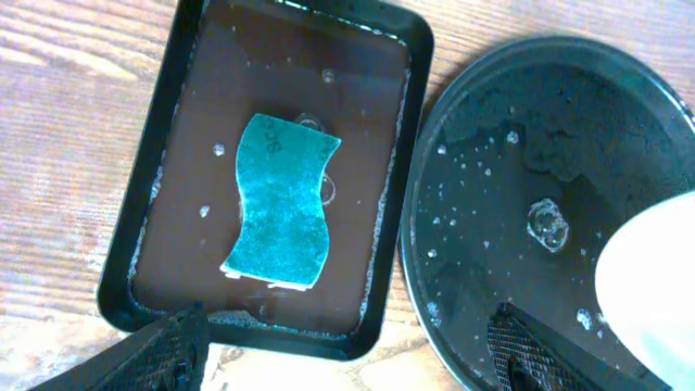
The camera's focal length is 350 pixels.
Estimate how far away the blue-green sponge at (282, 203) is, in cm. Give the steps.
Actual span: about 11.7 cm
Edge pixels: (272, 284), (293, 122)
Apparent span = sqrt((293 - 272)^2 + (284 - 122)^2) = 163 px
Distance = focal length * actual span / apparent span = 350 * 11.7 / 163 = 25.1 cm
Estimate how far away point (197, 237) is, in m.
0.260
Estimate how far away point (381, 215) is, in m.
0.293
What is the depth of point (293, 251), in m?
0.255
